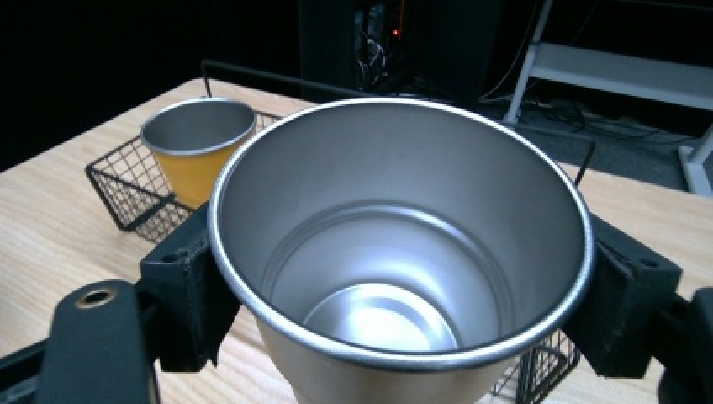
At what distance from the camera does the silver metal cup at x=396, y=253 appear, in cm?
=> about 12.4cm
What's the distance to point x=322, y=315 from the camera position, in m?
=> about 0.120m
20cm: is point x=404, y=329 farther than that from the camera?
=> no
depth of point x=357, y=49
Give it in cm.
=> about 164.7cm
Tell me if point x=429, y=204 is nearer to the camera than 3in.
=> no
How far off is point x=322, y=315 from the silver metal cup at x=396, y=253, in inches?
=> about 1.3in
